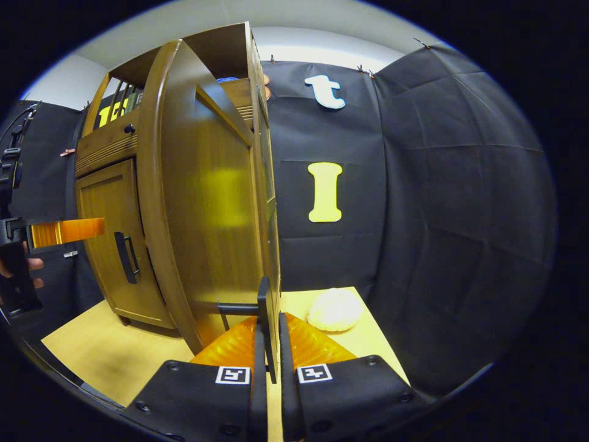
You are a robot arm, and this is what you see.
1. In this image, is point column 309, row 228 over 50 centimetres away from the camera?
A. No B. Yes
B
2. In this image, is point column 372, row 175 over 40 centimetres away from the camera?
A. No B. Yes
B
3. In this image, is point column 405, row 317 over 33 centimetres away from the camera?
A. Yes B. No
A
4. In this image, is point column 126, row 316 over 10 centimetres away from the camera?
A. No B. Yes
B
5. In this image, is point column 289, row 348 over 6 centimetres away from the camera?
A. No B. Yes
B
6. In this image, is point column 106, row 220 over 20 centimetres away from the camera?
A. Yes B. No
A
